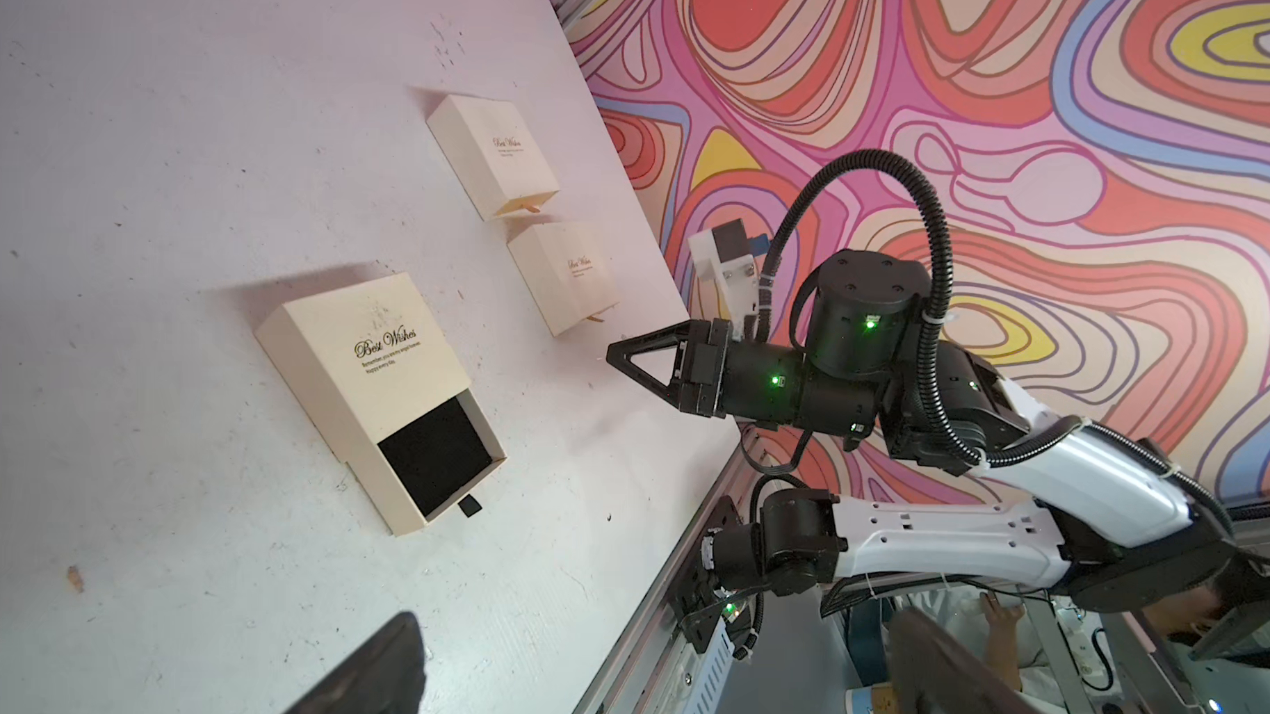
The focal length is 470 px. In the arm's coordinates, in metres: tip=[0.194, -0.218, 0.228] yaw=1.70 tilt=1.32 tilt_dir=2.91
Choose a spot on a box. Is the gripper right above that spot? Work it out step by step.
Box: pixel (362, 355)
Spot straight below the gripper: (235, 706)
Error right in the image ≈ -0.022 m (measured parallel to the ground, though from here the point appears right of the landing spot)
Error up in the image ≈ 0.148 m
Image right, in the arm's axes = (cos(yaw), sin(yaw)) = (cos(1.70), sin(1.70)) = (-0.129, 0.992)
Image up, in the arm's axes = (-sin(yaw), cos(yaw)) = (-0.992, -0.129)
Move = error right × image right + error up × image up = -0.022 × (-0.129, 0.992) + 0.148 × (-0.992, -0.129) = (-0.144, -0.041) m
Goal = tip + move = (0.194, -0.218) + (-0.144, -0.041) = (0.050, -0.259) m
Length of the move = √((-0.144)² + (-0.041)²) = 0.150 m
Lined up (within 0.02 m)? 0.150 ≥ 0.02, so no
